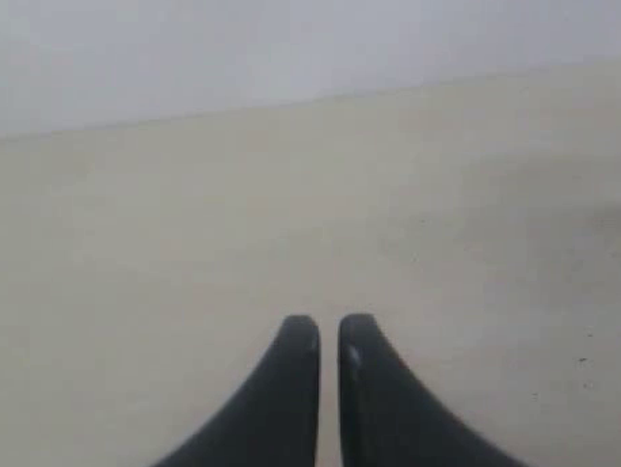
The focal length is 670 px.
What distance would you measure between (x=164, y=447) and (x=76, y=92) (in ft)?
1.16

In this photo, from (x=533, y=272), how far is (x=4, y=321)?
11.05 inches

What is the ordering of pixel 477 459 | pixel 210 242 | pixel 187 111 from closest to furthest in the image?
pixel 477 459 < pixel 210 242 < pixel 187 111

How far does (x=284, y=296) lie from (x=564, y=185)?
181 millimetres

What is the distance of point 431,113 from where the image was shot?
0.50 m

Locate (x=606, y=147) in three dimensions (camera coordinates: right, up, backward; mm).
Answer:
(188, 55, -419)

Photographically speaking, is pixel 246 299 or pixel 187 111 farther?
pixel 187 111

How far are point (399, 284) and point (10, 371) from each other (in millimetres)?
196

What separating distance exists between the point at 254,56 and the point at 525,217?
265 millimetres

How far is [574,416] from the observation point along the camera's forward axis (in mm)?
261

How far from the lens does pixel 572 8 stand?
0.52 m

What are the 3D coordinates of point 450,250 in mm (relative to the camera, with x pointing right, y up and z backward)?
(76, -9, -359)

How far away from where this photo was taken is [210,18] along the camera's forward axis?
1.673 feet

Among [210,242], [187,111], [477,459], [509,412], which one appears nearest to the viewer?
[477,459]

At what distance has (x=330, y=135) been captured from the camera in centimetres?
49.8

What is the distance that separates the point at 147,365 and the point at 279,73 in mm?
296

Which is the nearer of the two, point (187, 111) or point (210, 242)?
point (210, 242)

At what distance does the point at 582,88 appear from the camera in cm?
49.6

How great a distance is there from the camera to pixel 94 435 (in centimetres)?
29.3

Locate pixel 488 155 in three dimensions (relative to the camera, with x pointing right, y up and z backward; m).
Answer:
(0.118, 0.052, -0.436)

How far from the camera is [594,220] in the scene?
14.17 inches

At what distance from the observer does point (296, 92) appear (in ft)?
1.81

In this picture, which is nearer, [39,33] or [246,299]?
[246,299]
